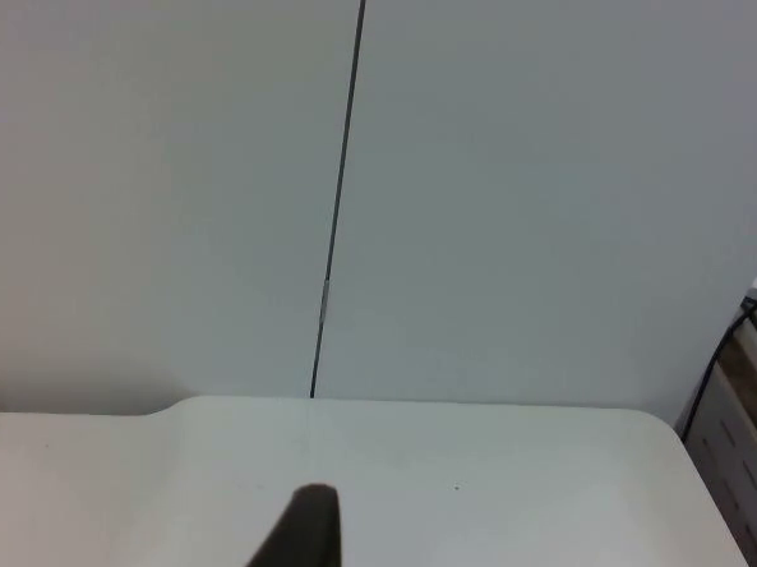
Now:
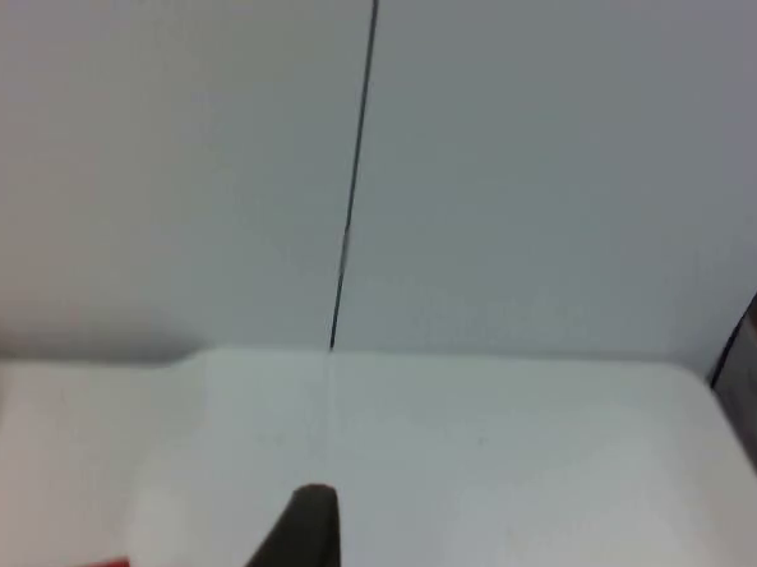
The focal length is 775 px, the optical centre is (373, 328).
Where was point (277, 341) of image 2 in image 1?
[260, 390]
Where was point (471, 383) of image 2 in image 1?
[449, 431]
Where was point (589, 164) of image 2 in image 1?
[555, 220]
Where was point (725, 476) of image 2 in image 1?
[696, 521]
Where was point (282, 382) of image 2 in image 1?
[264, 430]
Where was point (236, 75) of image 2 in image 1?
[221, 139]
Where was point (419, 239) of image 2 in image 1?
[396, 291]
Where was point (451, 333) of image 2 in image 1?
[428, 382]
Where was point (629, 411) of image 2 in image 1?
[602, 458]
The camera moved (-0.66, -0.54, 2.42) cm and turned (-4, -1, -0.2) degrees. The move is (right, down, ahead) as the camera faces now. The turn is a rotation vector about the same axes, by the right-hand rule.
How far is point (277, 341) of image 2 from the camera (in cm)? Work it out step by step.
Same point in image 1: (260, 390)
Lens distortion: small
Corrected for the turn = (260, 390) rotated by (4, 1, 0.2) degrees = (274, 335)
Parallax in y = 335 - 341 = -6 px, too small to triangulate
Depth ≈ 73.3 cm
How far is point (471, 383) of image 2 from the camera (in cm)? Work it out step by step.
Same point in image 1: (449, 431)
Lens distortion: small
Corrected for the turn = (449, 431) rotated by (4, 1, 0.2) degrees = (462, 377)
Parallax in x = 462 - 471 = -9 px, too small to triangulate
Depth ≈ 73.7 cm
